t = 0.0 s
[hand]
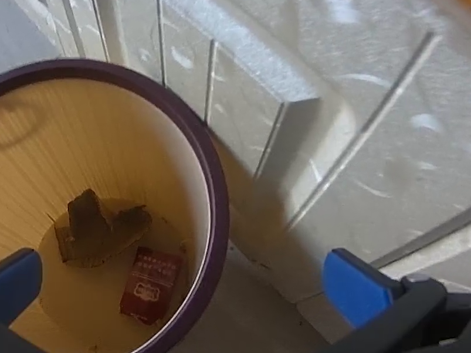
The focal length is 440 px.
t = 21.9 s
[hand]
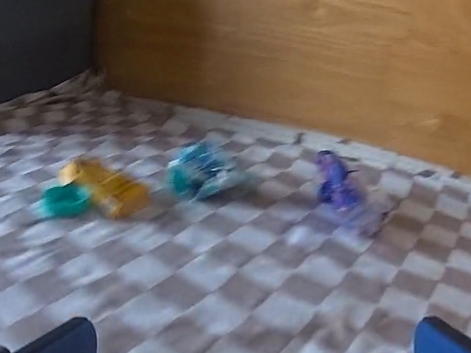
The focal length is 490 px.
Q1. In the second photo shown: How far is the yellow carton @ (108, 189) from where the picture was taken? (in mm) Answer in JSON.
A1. {"estimate_mm": 480}

